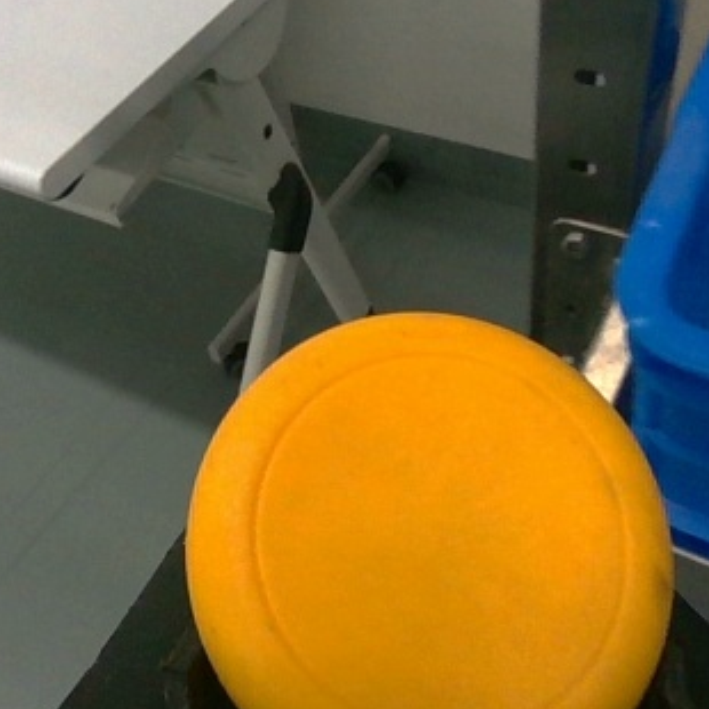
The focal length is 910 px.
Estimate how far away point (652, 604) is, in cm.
7.0
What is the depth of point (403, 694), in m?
0.07
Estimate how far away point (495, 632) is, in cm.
6.7
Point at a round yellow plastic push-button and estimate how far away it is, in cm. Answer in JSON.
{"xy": [433, 559], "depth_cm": 6.9}
